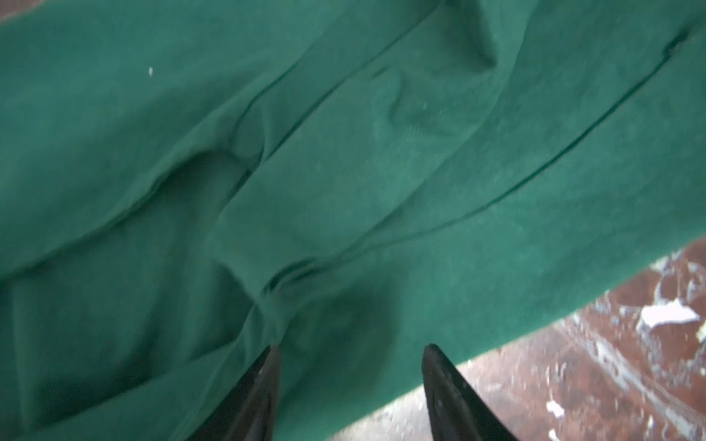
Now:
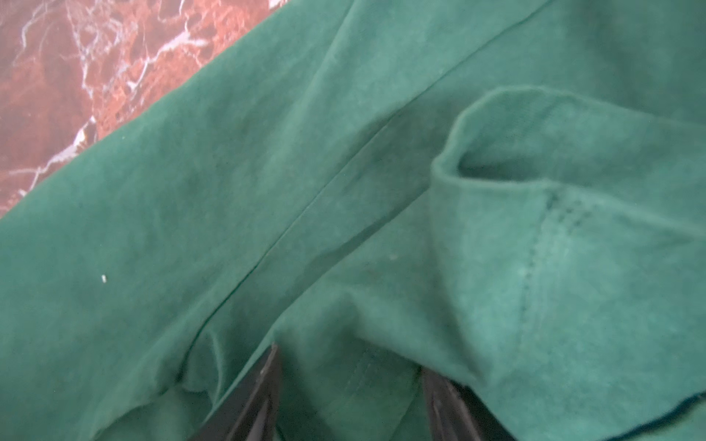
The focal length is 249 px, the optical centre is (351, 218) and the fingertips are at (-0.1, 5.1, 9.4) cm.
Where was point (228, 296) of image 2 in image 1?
[274, 82]
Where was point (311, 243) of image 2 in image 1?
[343, 47]
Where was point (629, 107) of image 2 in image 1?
out of view
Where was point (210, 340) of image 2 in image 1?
[259, 112]
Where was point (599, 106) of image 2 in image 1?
out of view
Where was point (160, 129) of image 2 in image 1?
out of view
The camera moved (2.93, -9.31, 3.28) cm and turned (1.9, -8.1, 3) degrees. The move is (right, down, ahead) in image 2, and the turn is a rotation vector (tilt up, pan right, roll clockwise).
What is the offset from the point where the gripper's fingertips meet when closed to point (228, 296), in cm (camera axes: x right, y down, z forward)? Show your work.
Match in image 1: (274, 82)
Lens distortion: small
With the camera's turn undone = (274, 82) rotated by (-1.9, 8.1, -3) degrees = (306, 100)
Disparity in y = 100 - 296 = -196 px
Pixels from centre = 100 - 218 = -118 px
Depth = (focal length × move down - pixels from centre × move ahead) / disparity = (249 × (-9.31) - (-118) × 3.28) / (-196) = (-2318.19 - (-387.04)) / (-196) = -1931.15 / (-196) = 9.9 cm
Right of the camera ≈ -4.9 cm
Down from the camera ≈ 2.9 cm
From the fingertips = (right, down, depth) - fingertips = (-4.9, 2.9, 9.9) - (-0.1, 5.1, 9.4) = (-4.8, -2.2, 0.5) cm
Between the fingers? maybe
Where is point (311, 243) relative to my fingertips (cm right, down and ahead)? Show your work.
Match in image 1: (343, 47)
Lens distortion: small
With the camera's turn undone = (343, 47) rotated by (-1.9, 8.1, -3) degrees = (369, 58)
Disparity in y = 58 - 243 = -185 px
Pixels from centre = 58 - 218 = -160 px
Depth = (focal length × move down - pixels from centre × move ahead) / disparity = (249 × (-9.31) - (-160) × 3.28) / (-185) = (-2318.19 - (-524.8)) / (-185) = -1793.39 / (-185) = 9.7 cm
Right of the camera = (x - centre x) × depth / focal length = (311 - 351) × 9.7 / 249 = -1.6 cm
Down from the camera = (y - centre y) × depth / focal length = (243 - 218) × 9.7 / 249 = 1.0 cm
From the fingertips = (right, down, depth) - fingertips = (-1.6, 1.0, 9.7) - (-0.1, 5.1, 9.4) = (-1.5, -4.1, 0.3) cm
Between the fingers? no
